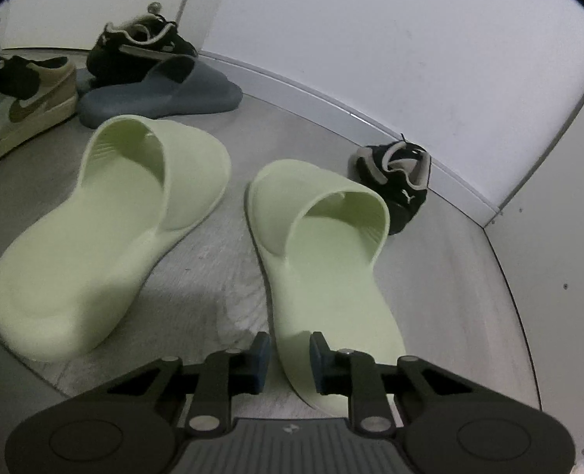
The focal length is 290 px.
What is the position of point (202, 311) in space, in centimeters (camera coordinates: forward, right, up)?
(19.1, -6.2, -5.0)

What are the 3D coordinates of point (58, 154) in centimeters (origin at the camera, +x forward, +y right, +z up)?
(24.5, -26.8, 10.5)

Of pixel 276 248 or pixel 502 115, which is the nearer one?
pixel 276 248

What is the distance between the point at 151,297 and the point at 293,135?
36.6 centimetres

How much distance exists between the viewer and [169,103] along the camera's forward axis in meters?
0.326

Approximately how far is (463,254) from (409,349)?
284 millimetres

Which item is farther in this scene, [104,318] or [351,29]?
[351,29]

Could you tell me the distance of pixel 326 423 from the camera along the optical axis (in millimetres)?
52

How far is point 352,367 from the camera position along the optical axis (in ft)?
0.267

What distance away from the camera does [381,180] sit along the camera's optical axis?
1.093ft

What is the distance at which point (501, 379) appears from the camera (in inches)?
9.89

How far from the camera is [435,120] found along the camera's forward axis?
0.509 m

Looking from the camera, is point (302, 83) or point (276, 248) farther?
point (302, 83)

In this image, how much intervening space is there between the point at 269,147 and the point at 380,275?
23.1 cm

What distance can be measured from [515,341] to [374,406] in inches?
17.18

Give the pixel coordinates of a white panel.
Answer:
(555, 260)

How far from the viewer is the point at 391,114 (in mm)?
522

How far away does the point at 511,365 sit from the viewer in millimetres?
280
